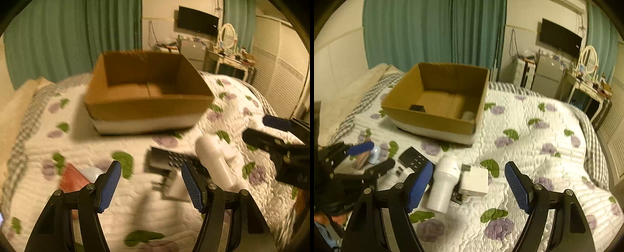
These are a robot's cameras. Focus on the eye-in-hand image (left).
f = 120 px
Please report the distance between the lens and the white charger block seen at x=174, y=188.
5.7 inches
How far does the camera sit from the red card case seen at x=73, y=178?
5.5 inches
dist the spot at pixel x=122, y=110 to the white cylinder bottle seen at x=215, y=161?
6.3 inches
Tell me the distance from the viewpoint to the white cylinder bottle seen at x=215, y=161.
6.3 inches
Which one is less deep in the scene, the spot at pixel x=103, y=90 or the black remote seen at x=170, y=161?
the black remote seen at x=170, y=161
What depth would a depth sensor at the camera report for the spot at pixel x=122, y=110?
6.6 inches
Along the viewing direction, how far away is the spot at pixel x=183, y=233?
4.6 inches
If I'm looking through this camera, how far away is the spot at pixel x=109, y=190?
3.2 inches
